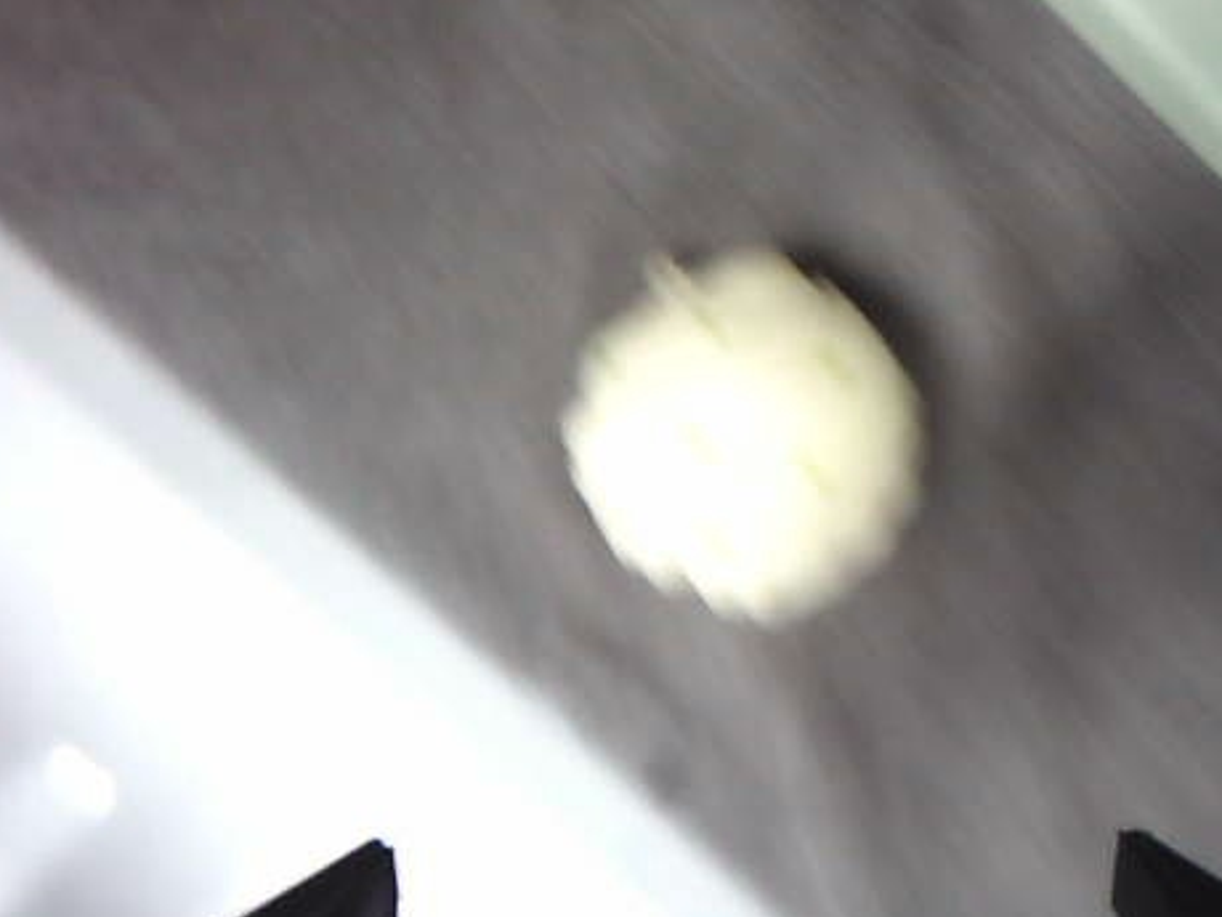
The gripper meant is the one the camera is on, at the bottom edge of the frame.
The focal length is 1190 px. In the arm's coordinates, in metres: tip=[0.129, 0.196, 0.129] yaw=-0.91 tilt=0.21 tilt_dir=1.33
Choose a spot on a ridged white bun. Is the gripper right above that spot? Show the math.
Ridged white bun: pixel (742, 426)
Where the gripper would land: (831, 634)
Error right in the picture ≈ -0.014 m
Error up in the picture ≈ 0.041 m
Picture right, in the arm's axes = (cos(yaw), sin(yaw)) = (cos(-0.91), sin(-0.91)) = (0.614, -0.790)
Picture up, in the arm's axes = (-sin(yaw), cos(yaw)) = (0.790, 0.614)
Move = error right × picture right + error up × picture up = -0.014 × (0.614, -0.790) + 0.041 × (0.790, 0.614) = (0.024, 0.036) m
New position = tip + move = (0.129, 0.196) + (0.024, 0.036) = (0.153, 0.232) m
Length of the move = √(0.024² + 0.036²) = 0.043 m
Lined up (within 0.02 m)? 0.043 ≥ 0.02, so no
